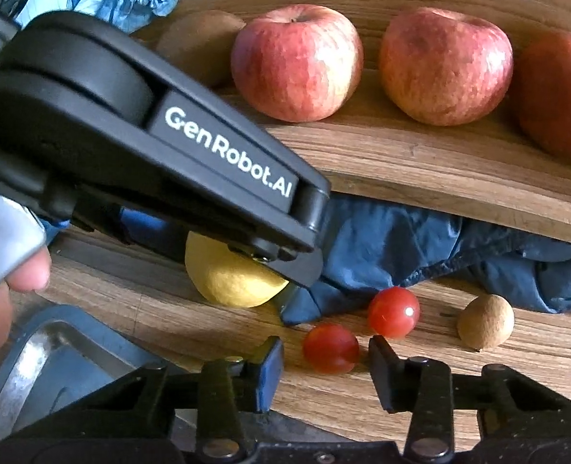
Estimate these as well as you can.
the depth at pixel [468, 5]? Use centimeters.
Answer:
about 14.8 cm
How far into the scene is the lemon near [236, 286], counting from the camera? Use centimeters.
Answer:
about 14.9 cm
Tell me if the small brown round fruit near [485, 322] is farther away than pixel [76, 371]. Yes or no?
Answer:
no
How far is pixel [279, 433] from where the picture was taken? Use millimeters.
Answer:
about 125 mm
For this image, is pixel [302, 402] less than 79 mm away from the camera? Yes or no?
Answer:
no
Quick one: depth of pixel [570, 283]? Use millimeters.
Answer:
about 140 mm
